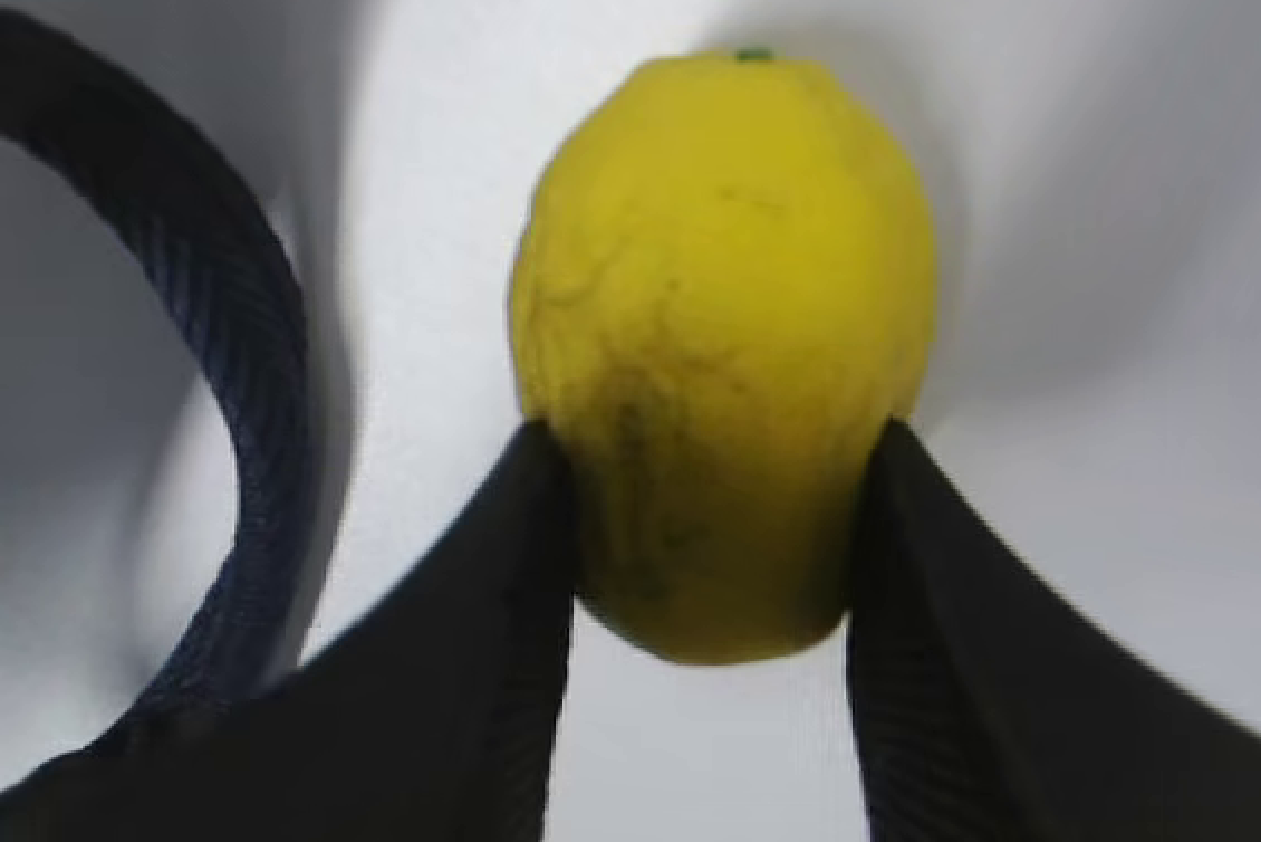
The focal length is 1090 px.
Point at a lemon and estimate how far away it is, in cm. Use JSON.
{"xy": [726, 278], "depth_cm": 10.1}
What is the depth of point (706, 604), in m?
0.109
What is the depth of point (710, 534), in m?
0.106
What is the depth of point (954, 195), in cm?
13.2
